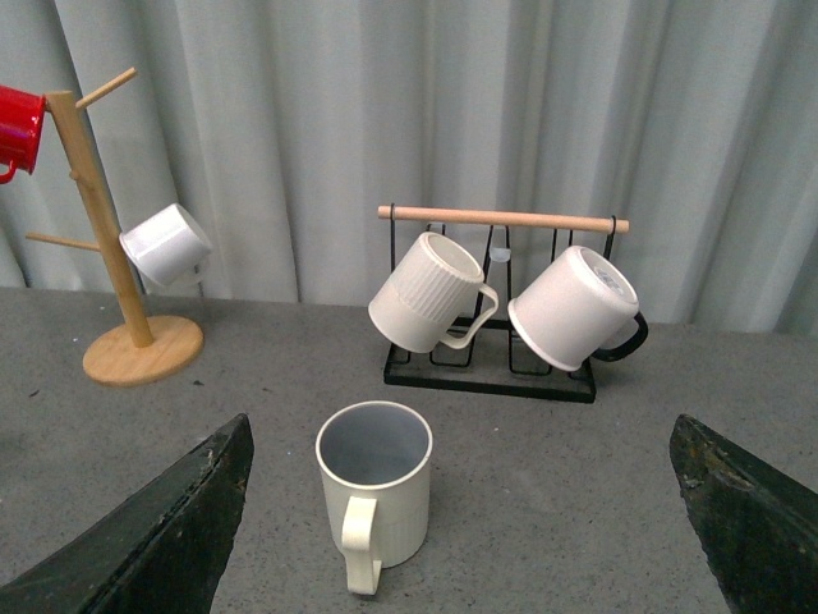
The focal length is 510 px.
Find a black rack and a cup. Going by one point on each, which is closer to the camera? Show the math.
Black rack: pixel (492, 371), depth ≈ 57.6 cm
Cup: pixel (376, 493), depth ≈ 32.2 cm
Compare the depths: 32.2 < 57.6
Closer to the camera: cup
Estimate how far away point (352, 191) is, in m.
0.619
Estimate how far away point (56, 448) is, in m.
0.475
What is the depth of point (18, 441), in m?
0.481
